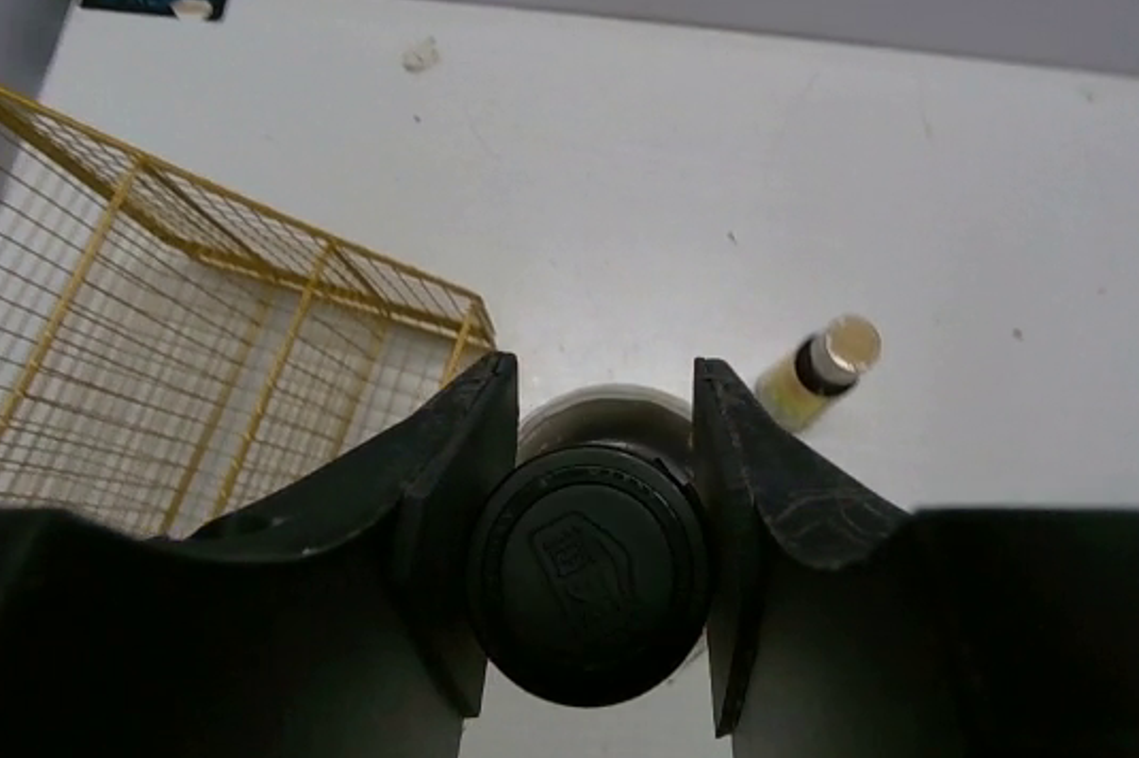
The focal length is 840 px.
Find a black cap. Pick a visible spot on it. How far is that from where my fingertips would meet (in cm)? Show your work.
Where the fingertips would meet: at (605, 372), depth ~ 14.9 cm
Black cap: at (588, 563), depth ~ 10.1 cm
Ahead = object depth - fingertip depth = 10.1 - 14.9 = -4.8 cm
Right of the fingertips ~ 0.0 cm
Down from the fingertips ~ 1.8 cm
Straight-line distance = sqrt(ahead**2 + right**2 + down**2) = sqrt((-4.8)**2 + 0.0**2 + 1.8**2) = 5.1 cm
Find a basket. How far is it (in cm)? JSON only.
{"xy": [186, 345], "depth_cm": 54.7}
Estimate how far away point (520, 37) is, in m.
0.63
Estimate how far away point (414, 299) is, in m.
0.56
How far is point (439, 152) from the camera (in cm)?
59.9
